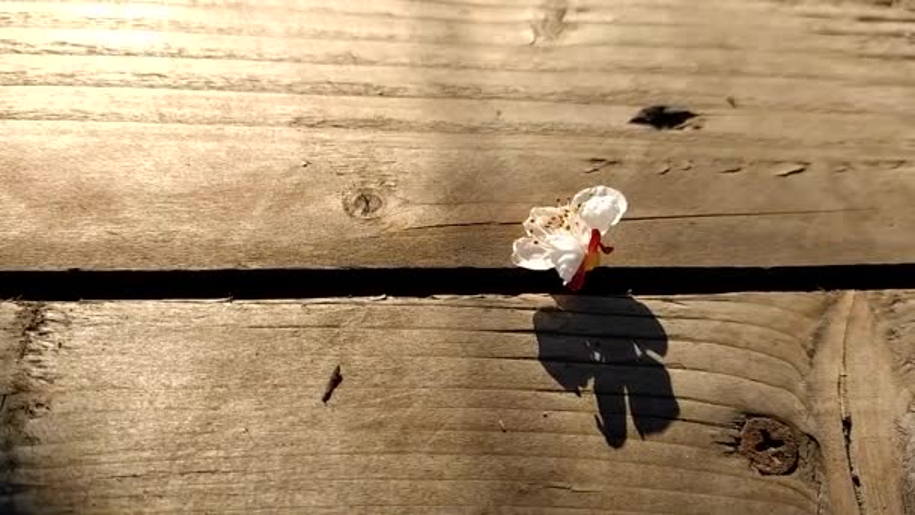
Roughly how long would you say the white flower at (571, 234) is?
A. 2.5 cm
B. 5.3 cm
A
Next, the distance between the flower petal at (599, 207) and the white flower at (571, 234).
1.1 cm.
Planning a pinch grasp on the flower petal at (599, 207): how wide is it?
1.1 cm.
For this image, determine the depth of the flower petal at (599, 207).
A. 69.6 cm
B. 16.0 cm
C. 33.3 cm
C
